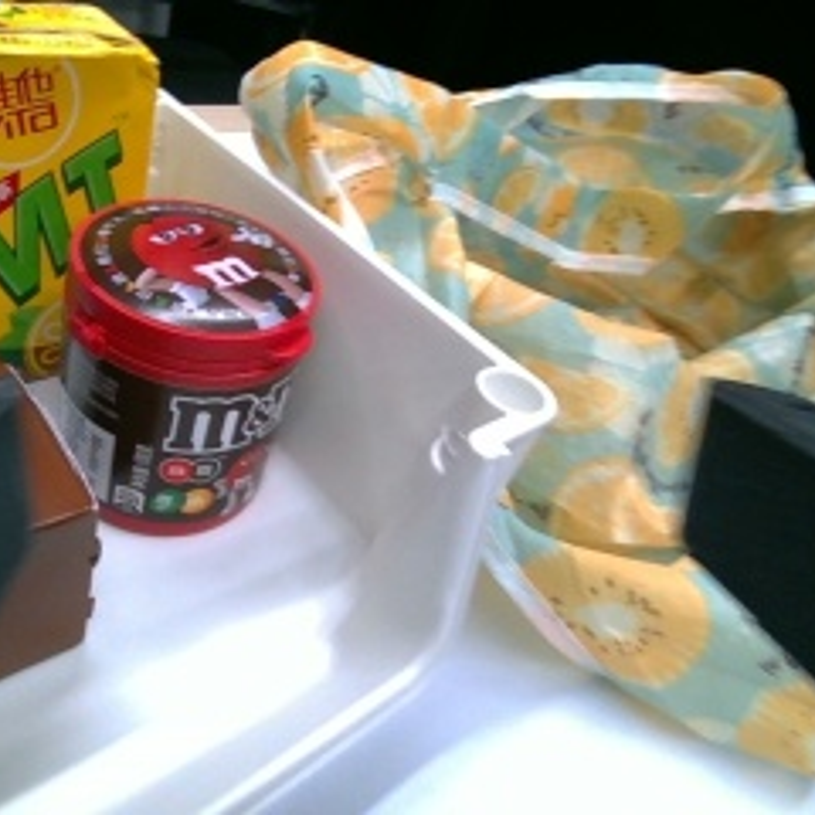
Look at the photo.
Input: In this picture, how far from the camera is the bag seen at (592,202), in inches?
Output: 12.9 inches.
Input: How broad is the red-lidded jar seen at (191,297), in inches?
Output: 2.2 inches.
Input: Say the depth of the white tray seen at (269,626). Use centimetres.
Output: 20.0 centimetres.
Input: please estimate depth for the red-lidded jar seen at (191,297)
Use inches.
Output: 6.8 inches.
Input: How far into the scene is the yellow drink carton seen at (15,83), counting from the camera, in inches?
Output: 7.2 inches.
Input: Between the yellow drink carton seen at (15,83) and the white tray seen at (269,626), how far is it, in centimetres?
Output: 15.4 centimetres.
